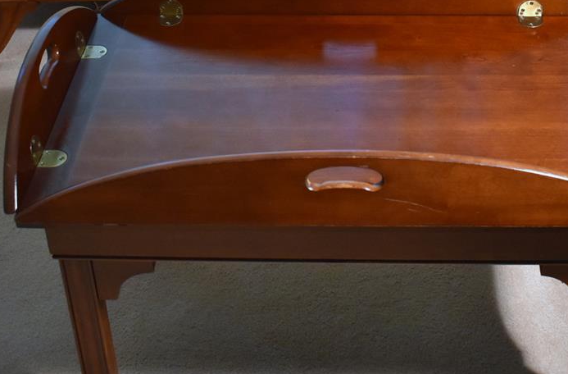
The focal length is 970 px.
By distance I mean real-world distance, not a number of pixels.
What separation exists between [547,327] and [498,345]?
10 centimetres

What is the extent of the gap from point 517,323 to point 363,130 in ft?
1.66

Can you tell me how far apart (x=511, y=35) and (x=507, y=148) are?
32 centimetres

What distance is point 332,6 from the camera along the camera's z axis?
161 cm

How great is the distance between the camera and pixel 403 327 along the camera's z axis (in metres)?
1.62

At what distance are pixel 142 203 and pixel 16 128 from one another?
20 cm

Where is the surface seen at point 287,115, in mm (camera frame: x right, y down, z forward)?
(5, -103, 1385)

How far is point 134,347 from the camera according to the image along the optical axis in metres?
1.62

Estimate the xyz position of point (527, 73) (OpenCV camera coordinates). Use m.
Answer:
(0.37, -0.17, 1.44)

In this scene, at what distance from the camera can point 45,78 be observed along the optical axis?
1.42 meters

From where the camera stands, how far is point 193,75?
58.6 inches

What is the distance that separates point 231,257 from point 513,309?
0.61 m

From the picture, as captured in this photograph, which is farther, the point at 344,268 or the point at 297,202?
the point at 344,268

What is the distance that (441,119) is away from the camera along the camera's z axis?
4.44 feet

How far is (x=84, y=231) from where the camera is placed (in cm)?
126

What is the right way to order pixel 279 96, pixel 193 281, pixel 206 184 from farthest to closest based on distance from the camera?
1. pixel 193 281
2. pixel 279 96
3. pixel 206 184

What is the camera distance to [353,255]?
127cm

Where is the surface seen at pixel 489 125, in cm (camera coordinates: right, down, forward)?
(29, -9, 133)

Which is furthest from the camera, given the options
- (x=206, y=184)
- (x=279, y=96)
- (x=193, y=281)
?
(x=193, y=281)

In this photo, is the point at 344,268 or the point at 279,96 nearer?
the point at 279,96

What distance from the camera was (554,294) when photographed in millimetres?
1678

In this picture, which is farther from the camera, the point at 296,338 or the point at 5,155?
the point at 296,338

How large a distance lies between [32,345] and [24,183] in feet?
1.52
